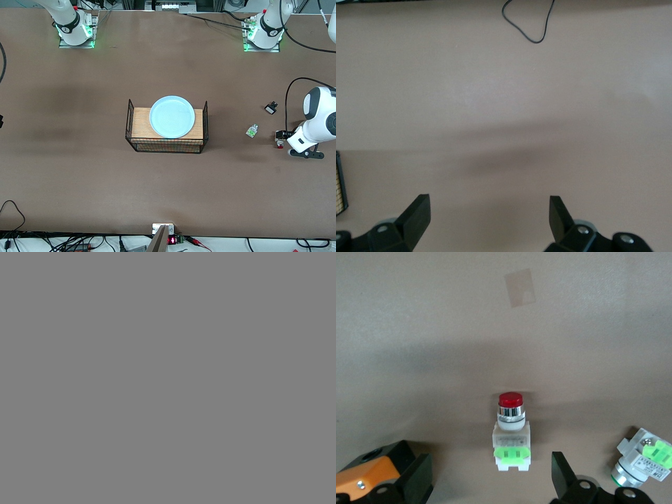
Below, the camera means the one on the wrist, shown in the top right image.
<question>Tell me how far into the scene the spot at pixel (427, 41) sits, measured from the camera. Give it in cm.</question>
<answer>Its depth is about 51.5 centimeters.</answer>
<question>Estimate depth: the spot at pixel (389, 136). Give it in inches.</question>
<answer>Maybe 20.8 inches.</answer>
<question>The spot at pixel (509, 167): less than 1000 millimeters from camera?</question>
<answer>yes</answer>
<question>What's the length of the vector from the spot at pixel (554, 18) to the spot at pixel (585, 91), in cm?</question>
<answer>About 21.2 centimeters.</answer>
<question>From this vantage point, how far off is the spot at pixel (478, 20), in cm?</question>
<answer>Depth: 52.1 centimeters.</answer>
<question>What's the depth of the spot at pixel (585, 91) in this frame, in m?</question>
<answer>About 0.558 meters.</answer>
